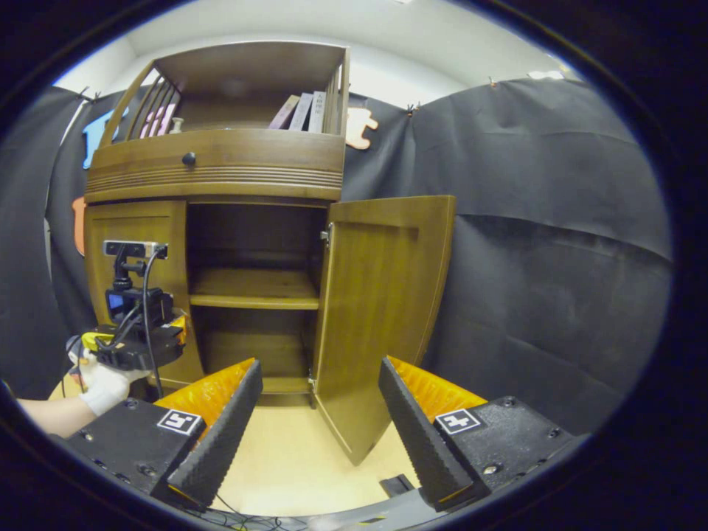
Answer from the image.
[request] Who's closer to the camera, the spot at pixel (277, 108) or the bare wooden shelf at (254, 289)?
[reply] the bare wooden shelf at (254, 289)
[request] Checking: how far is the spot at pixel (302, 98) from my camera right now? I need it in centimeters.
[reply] about 52.9 cm
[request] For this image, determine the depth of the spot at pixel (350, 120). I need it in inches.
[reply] about 35.9 in
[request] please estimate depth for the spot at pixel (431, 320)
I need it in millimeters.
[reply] about 201 mm
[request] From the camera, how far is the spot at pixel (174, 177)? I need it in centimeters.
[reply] about 29.7 cm
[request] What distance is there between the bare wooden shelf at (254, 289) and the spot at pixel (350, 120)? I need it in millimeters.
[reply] about 957 mm
